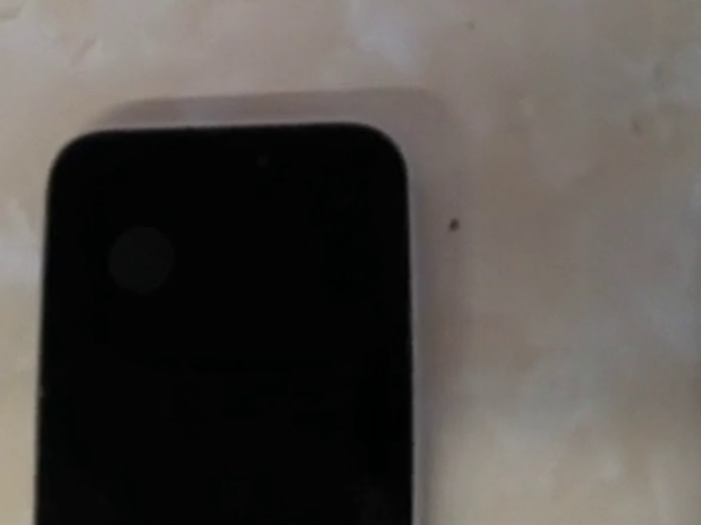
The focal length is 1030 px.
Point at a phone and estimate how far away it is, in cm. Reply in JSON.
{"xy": [225, 489], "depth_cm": 18.0}
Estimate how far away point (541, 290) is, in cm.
18.8
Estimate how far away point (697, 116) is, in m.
0.191
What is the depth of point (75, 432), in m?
0.187
